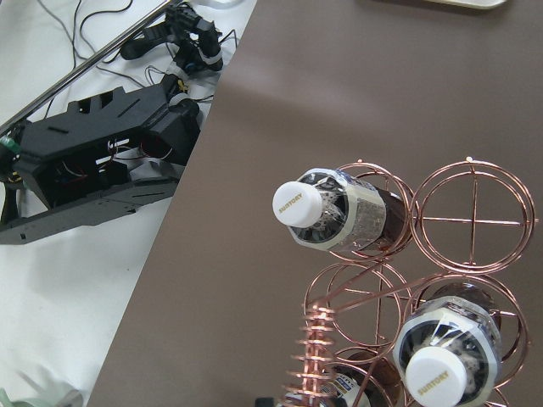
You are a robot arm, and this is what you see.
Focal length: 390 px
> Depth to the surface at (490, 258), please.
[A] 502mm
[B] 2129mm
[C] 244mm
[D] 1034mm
A
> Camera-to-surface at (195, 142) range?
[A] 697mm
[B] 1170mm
A
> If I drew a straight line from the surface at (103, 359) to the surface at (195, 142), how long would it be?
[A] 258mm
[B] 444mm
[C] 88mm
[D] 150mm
B
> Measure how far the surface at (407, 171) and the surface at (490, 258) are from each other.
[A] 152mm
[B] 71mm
A
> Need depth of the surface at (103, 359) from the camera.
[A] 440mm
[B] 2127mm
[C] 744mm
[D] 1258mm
C
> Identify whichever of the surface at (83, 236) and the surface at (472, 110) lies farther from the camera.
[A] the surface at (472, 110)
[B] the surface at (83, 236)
B
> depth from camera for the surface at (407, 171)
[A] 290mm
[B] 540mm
B
